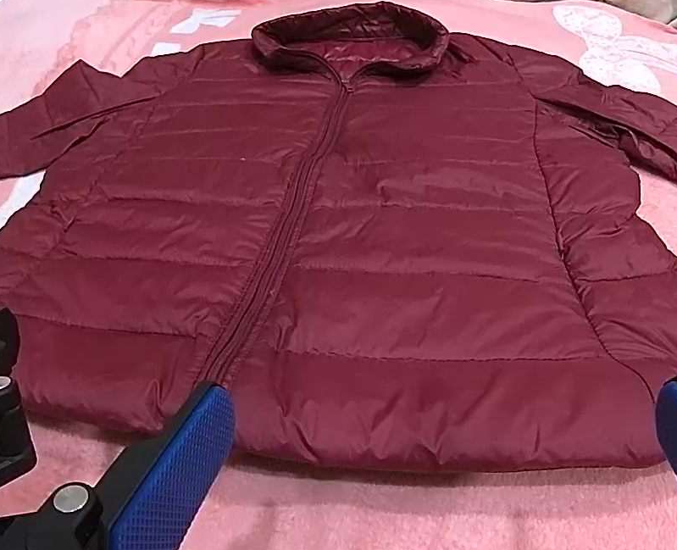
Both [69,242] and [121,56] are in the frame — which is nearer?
[69,242]

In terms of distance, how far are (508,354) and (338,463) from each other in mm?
95

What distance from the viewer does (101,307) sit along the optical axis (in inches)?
10.69

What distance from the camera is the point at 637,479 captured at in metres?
0.20

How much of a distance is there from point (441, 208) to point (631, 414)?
18.7 cm

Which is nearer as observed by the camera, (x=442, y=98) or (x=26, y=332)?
(x=26, y=332)

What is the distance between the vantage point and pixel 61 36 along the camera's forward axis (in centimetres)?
61.1

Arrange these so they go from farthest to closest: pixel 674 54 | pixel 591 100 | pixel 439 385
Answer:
1. pixel 674 54
2. pixel 591 100
3. pixel 439 385

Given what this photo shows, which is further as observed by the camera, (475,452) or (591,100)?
(591,100)

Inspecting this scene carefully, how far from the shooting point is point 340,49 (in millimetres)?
593

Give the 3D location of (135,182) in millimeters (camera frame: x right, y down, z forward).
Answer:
(-159, -67, 383)

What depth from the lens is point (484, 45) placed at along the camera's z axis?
0.55 metres

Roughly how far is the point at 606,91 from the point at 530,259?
290 millimetres

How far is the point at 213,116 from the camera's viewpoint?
46.9 centimetres

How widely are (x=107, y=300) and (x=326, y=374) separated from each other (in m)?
0.14

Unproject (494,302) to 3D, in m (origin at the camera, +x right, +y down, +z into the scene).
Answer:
(0.080, 0.014, 0.263)

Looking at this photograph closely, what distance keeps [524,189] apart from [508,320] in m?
0.13

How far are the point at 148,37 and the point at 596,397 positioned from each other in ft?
2.34

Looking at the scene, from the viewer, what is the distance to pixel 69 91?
1.728 feet

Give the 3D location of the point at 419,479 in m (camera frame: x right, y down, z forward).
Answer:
(0.032, 0.089, 0.215)

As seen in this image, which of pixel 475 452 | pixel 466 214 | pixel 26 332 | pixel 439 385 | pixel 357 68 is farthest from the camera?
pixel 357 68

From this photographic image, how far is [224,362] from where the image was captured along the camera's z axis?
9.23 inches

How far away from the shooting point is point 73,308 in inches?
10.83
